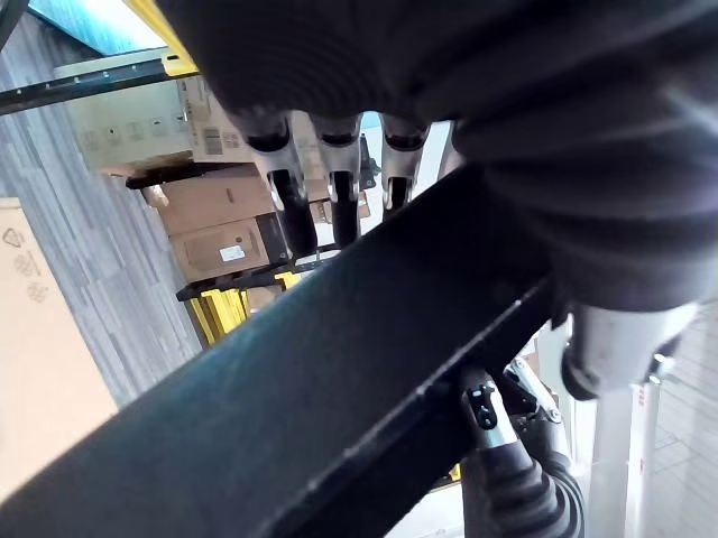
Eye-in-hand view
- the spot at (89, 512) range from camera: 8.3 cm
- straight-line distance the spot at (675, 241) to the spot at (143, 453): 12.3 cm
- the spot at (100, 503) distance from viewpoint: 8.4 cm
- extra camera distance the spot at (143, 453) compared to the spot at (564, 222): 2.2 cm
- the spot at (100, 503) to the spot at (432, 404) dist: 11.8 cm
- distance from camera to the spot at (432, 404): 15.6 cm
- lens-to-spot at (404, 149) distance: 12.1 cm
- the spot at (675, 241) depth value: 6.1 cm
